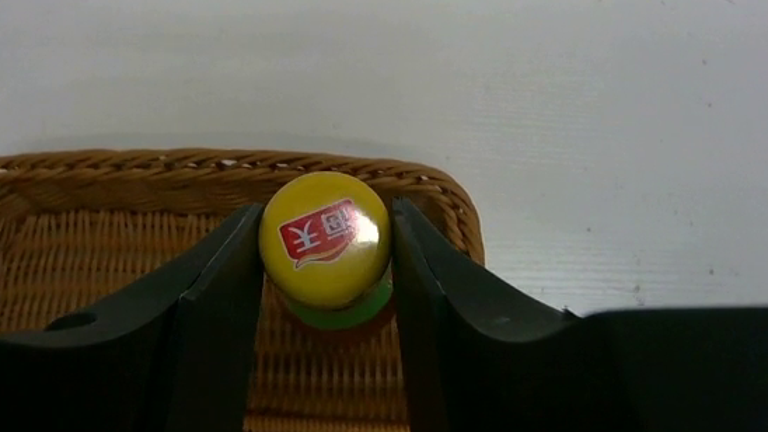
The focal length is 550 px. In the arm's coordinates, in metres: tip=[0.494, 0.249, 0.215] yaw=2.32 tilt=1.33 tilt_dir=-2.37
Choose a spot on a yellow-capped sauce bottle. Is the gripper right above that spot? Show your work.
Yellow-capped sauce bottle: pixel (325, 222)
Where the gripper would land: (327, 213)
Offset right in the picture ≈ 0.002 m
Offset up in the picture ≈ -0.007 m
Picture right, in the arm's axes = (cos(yaw), sin(yaw)) = (cos(2.32), sin(2.32)) = (-0.681, 0.732)
Picture up, in the arm's axes = (-sin(yaw), cos(yaw)) = (-0.732, -0.681)
Move = offset right × picture right + offset up × picture up = 0.002 × (-0.681, 0.732) + (-0.007) × (-0.732, -0.681) = (0.004, 0.006) m
New position = tip + move = (0.494, 0.249) + (0.004, 0.006) = (0.498, 0.255) m
Distance to move = √(0.004² + 0.006²) = 0.007 m
Lined up (within 0.02 m)? 0.007 < 0.02, so yes
